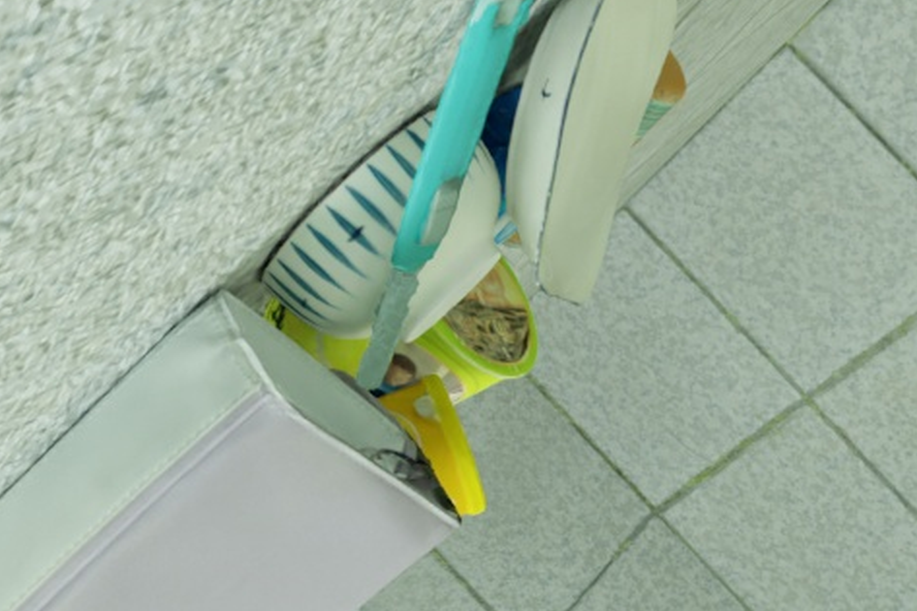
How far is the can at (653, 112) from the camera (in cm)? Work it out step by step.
Opposite edges: (685, 69), (512, 244)
Actual size ≈ 14.3 cm
Size in pixels = √((685 - 512)² + (244 - 69)²) = 246 px
Focal length ≈ 1780 px
Depth = focal length × actual size / size in pixels = 1780 × 14.3 / 246 = 103.5 cm
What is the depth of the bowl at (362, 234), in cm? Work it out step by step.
Opposite edges: (310, 328), (487, 151)
Actual size ≈ 11.1 cm
Size in pixels = √((487 - 310)² + (328 - 151)²) = 250 px
Depth = focal length × actual size / size in pixels = 1780 × 11.1 / 250 = 79.0 cm
